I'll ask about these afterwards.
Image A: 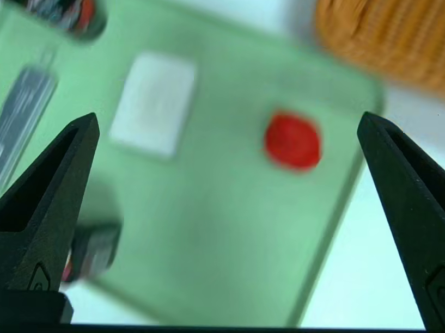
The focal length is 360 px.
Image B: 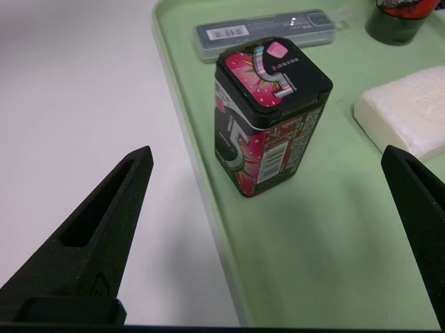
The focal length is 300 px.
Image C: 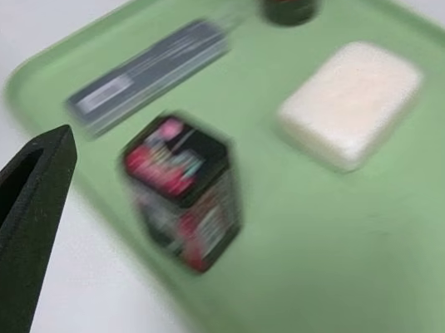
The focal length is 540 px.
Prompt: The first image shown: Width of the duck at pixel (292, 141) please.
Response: 1.9 inches

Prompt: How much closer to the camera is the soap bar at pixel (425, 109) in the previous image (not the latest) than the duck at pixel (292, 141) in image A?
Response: 2.7 inches

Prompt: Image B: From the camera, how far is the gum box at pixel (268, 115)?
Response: 4.9 inches

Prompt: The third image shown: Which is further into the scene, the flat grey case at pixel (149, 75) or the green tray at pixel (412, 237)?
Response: the flat grey case

